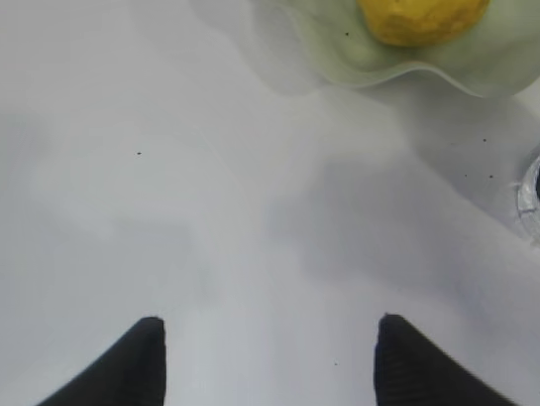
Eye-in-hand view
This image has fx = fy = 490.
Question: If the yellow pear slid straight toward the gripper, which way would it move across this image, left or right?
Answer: Left.

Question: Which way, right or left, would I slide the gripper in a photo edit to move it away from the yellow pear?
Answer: Left.

